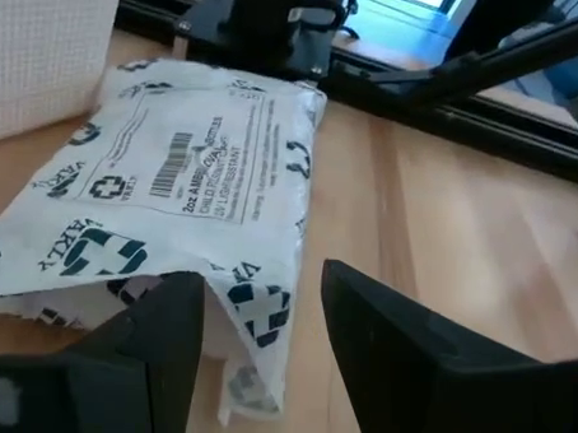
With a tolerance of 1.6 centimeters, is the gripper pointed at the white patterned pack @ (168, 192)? No.
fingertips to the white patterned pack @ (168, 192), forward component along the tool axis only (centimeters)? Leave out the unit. 4.4
